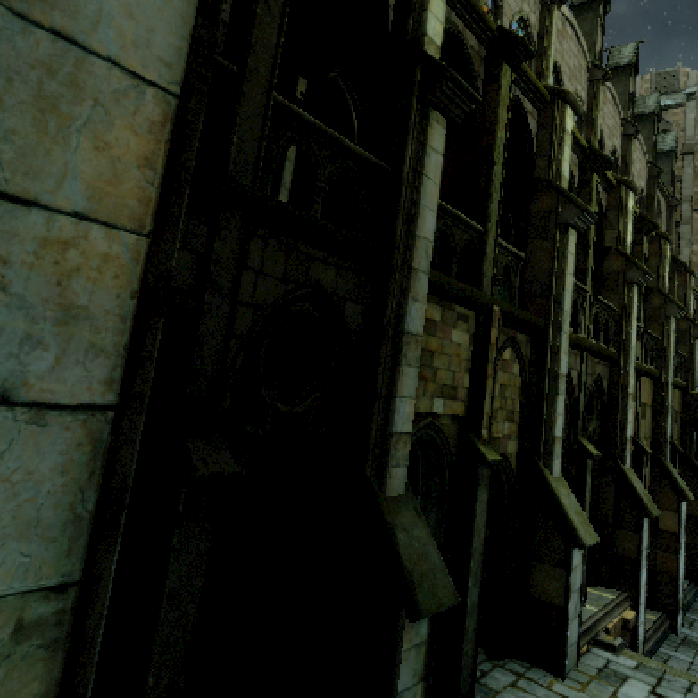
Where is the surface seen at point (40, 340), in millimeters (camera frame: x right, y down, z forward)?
(-954, -42, 1781)

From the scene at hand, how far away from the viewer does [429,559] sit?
7.58 metres

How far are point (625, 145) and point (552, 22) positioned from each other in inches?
468

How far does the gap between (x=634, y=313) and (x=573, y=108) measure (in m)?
7.10

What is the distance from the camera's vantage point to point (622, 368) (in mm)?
16964

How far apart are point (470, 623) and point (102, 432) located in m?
9.51

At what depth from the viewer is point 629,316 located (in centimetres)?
1708

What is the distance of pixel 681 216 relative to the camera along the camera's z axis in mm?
40384

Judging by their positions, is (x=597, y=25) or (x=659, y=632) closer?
(x=659, y=632)

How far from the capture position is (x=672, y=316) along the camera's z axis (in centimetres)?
2180

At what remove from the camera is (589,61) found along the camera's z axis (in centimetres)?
2421

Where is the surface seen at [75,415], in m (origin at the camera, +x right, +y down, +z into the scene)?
(-0.88, 0.20, 1.90)

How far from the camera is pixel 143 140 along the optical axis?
6.44 feet

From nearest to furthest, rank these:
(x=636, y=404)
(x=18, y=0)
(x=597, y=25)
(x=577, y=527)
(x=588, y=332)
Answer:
(x=18, y=0), (x=577, y=527), (x=588, y=332), (x=636, y=404), (x=597, y=25)

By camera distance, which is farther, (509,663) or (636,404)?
(636,404)

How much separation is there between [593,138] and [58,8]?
26.7 metres

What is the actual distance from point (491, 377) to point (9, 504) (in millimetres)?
9384

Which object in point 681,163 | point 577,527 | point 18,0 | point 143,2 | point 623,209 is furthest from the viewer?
point 681,163

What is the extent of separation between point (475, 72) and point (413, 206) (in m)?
4.57

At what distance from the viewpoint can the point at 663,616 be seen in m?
20.8

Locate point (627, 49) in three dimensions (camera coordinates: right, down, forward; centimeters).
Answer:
(1536, -1661, 2942)

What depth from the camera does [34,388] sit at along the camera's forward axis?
5.86ft

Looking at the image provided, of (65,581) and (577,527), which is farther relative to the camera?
(577,527)
